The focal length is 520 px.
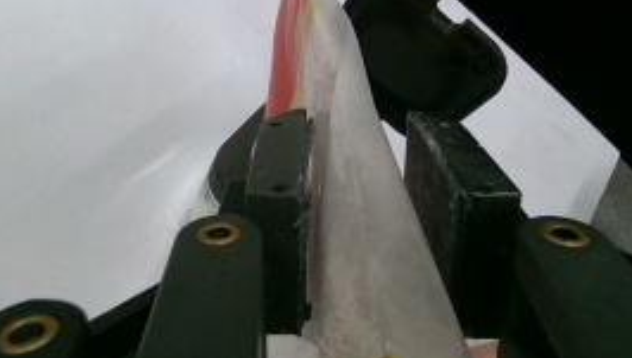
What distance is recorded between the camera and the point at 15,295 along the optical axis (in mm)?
242

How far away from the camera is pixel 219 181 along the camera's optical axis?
0.722 feet

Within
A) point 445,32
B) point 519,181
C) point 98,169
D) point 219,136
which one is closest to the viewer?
point 445,32

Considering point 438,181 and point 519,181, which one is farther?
point 519,181

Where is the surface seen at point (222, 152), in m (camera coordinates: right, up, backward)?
(-0.041, 0.012, -0.223)

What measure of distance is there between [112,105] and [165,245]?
0.090m

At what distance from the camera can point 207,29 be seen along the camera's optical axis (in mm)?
349

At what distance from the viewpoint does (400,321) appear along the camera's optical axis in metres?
0.073

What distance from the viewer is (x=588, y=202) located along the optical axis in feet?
1.406

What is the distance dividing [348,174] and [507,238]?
2.7 cm

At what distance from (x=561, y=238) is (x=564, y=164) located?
398 millimetres

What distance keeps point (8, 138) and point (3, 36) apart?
6.7 centimetres

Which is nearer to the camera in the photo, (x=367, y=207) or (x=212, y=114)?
(x=367, y=207)

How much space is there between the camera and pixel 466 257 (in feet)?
0.267

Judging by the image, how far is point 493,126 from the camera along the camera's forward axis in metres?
0.419

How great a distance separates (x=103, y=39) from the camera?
0.314 m

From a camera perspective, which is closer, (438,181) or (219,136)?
(438,181)

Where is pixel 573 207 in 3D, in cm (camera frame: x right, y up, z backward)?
(20.7, -2.2, -41.9)

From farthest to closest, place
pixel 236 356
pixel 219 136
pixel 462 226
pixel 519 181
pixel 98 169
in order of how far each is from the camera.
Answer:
pixel 519 181 → pixel 219 136 → pixel 98 169 → pixel 462 226 → pixel 236 356

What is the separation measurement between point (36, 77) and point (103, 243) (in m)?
0.106

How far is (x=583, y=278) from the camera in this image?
0.219 feet

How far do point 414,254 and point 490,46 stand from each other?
0.145 m

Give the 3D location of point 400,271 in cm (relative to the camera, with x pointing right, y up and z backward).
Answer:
(1.2, -1.3, -7.7)
